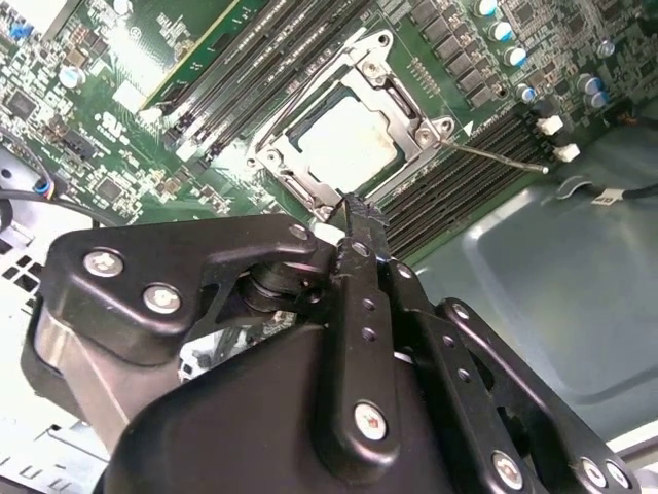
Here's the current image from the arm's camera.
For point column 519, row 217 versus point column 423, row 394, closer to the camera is point column 423, row 394.
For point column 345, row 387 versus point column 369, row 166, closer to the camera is point column 345, row 387.
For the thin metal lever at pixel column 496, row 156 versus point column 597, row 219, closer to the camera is point column 597, row 219.
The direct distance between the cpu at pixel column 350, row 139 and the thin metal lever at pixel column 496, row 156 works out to 0.083 meters.
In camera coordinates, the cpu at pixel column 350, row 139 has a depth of 0.216 meters.
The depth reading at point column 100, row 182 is 0.235 meters.
